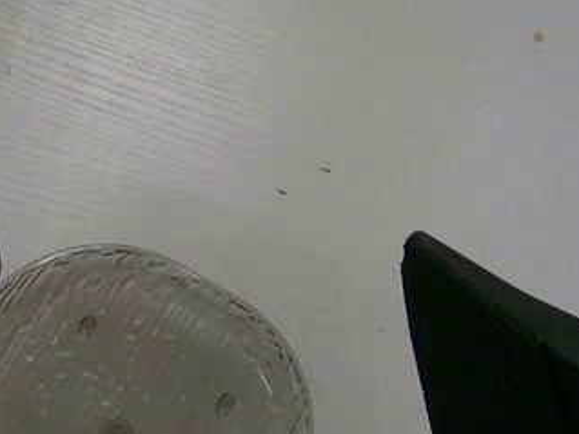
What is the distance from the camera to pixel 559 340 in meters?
0.093

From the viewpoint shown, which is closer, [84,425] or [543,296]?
[84,425]

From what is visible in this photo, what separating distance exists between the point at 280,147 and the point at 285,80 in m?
0.030

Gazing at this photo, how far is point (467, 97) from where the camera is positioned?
1.089 ft

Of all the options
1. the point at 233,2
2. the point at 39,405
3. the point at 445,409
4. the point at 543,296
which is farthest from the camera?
the point at 543,296

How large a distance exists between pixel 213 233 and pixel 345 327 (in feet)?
0.232

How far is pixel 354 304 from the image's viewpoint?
31.7cm

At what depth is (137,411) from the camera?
0.294 metres

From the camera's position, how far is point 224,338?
0.304m

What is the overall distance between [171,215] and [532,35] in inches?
7.46

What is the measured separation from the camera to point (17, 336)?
285 mm

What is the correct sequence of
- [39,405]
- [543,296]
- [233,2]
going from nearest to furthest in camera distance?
1. [39,405]
2. [233,2]
3. [543,296]

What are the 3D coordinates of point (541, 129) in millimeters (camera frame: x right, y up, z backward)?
(117, 41, -339)

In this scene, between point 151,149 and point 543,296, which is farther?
point 543,296

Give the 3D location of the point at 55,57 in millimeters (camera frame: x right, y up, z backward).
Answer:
(-101, 69, -295)

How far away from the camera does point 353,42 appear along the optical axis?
0.322 m

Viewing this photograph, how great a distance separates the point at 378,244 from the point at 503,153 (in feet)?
0.241

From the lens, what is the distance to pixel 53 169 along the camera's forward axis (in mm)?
293

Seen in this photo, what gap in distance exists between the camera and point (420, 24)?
0.329m

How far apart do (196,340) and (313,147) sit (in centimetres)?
9.7

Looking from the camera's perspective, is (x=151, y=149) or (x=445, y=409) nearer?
(x=445, y=409)

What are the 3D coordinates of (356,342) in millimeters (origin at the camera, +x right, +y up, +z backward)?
(28, -54, -316)

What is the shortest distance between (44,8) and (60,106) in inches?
1.72
